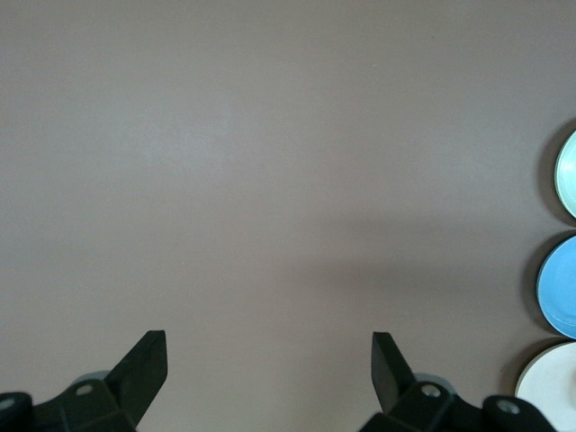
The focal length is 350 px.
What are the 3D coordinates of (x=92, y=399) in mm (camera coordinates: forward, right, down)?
(100, -57, 52)

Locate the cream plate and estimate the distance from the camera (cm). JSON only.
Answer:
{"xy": [551, 387], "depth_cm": 62.4}

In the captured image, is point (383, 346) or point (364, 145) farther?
point (364, 145)

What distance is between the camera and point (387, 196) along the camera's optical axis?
1.989 ft

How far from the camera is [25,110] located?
596 mm

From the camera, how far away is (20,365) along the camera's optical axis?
64.4cm

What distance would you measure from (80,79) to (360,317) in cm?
63.9

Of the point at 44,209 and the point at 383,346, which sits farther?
the point at 44,209

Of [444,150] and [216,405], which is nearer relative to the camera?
[444,150]

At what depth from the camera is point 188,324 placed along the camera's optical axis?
2.080 feet

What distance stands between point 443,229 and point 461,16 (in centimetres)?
35.8

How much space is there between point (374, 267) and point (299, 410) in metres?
0.305

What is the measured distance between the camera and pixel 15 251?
0.622 metres

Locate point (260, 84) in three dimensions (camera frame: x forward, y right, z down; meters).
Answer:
(0.588, -0.051, -0.229)

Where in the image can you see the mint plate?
[569,175]

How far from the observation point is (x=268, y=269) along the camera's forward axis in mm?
622

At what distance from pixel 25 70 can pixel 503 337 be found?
96.2 cm

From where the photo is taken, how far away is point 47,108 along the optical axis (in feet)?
1.952

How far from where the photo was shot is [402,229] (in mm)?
612
